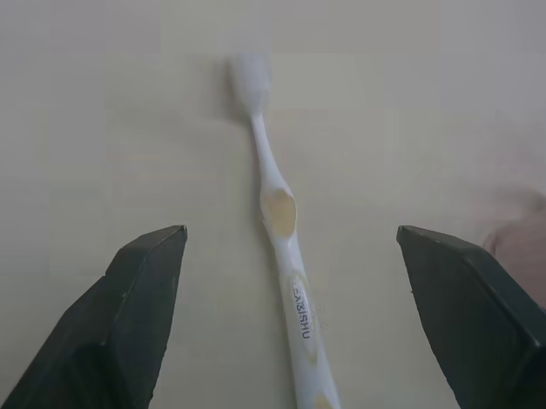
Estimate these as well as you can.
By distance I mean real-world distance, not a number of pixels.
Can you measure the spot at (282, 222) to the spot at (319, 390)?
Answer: ~6.9 centimetres
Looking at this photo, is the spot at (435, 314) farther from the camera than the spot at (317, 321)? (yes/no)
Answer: No
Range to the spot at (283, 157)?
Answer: ~16.8 centimetres
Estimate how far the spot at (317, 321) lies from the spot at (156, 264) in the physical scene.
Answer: ~8.7 centimetres
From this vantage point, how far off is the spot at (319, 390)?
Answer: ~13.3 centimetres
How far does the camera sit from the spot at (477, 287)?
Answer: ~6.5 centimetres
